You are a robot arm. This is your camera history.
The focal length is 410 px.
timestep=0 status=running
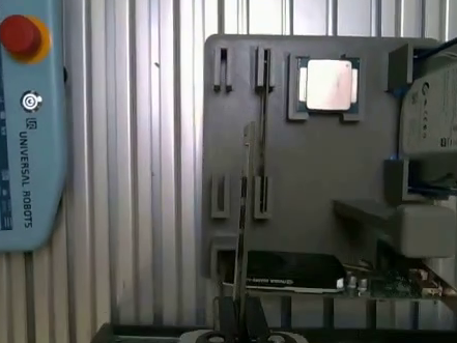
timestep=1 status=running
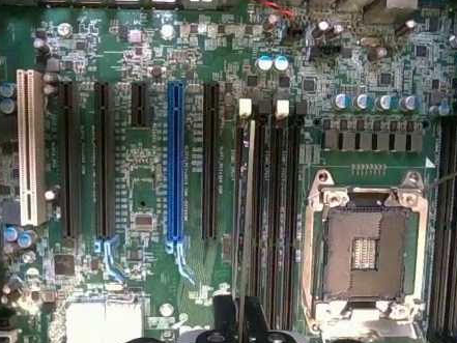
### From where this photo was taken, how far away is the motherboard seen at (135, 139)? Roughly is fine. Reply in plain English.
The motherboard seen at (135, 139) sits about 24 centimetres away.

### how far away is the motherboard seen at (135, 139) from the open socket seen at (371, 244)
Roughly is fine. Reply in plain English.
Somewhere around 16 centimetres.

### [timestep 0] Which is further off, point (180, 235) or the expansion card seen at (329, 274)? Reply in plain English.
Farther: point (180, 235)

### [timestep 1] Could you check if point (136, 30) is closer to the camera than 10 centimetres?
No.

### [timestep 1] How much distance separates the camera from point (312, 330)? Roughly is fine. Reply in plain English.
The depth is 25 centimetres.

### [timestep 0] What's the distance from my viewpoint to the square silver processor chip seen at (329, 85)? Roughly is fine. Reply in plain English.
About 35 centimetres.

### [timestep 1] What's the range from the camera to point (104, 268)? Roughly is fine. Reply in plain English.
Close to 24 centimetres.

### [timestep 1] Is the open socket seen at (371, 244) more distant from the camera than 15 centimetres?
Yes.

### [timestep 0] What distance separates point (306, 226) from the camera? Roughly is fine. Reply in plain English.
Looks like 37 centimetres.

